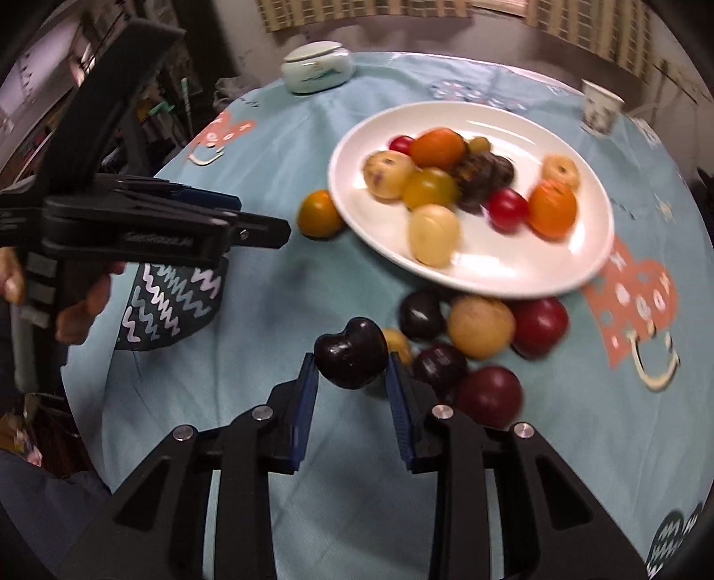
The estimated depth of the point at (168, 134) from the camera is 191.8 cm.
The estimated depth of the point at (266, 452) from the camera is 6.5 cm.
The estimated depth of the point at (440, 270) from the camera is 17.2 cm.
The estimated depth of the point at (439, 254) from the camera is 16.1 cm.
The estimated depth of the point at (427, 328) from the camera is 15.5 cm.
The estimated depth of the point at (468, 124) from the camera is 24.9 cm.
